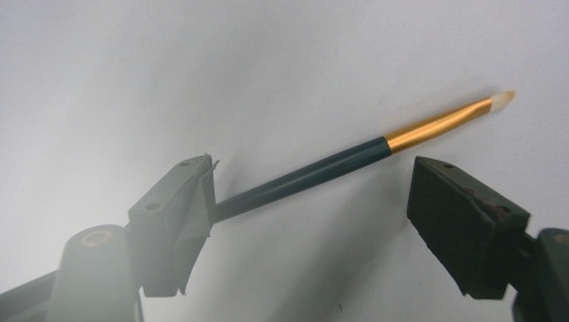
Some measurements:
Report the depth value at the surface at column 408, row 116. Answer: About 101 millimeters
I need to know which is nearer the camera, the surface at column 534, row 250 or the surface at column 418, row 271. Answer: The surface at column 534, row 250
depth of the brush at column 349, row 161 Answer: About 101 millimeters
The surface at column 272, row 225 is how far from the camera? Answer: About 108 millimeters
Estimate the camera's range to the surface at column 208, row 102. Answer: About 105 millimeters
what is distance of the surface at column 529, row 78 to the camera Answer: About 97 millimeters
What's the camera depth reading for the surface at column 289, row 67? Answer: About 101 millimeters
